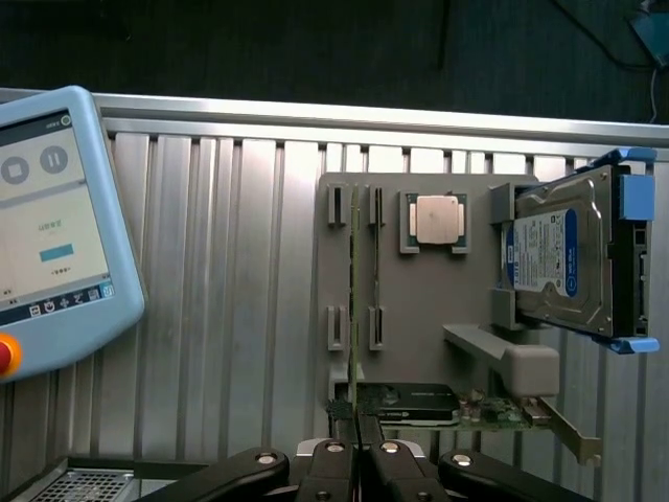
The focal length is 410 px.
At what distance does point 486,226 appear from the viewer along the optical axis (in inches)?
15.07

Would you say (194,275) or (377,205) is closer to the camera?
(377,205)

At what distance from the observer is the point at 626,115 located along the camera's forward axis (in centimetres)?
127.7

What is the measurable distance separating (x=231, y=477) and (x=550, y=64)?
1.520 meters

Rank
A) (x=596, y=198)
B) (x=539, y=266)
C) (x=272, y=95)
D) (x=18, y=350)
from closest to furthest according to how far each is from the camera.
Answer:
(x=596, y=198) < (x=539, y=266) < (x=18, y=350) < (x=272, y=95)

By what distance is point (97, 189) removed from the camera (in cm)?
34.2

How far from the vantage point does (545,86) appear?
1269mm

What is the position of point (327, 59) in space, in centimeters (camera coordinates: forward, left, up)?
(123.2, 1.8, 59.2)

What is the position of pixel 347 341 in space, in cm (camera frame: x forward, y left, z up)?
(37.0, -1.3, -7.7)

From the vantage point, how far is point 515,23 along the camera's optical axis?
1274mm

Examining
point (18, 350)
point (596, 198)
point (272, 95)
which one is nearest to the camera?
point (596, 198)

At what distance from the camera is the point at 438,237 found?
1.204ft

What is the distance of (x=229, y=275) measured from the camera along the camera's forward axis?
0.385 metres

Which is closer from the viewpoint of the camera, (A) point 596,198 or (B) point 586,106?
(A) point 596,198

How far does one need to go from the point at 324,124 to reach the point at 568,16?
4.343 ft

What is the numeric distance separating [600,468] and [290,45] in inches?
48.94

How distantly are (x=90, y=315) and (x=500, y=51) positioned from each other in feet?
4.456

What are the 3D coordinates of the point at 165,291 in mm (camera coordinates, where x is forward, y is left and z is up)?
(383, 157, -33)

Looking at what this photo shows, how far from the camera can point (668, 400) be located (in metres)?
0.398

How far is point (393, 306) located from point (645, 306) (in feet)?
0.624

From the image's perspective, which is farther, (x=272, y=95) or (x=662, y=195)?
(x=272, y=95)

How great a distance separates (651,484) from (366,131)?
17.28 inches

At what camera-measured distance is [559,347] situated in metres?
0.395
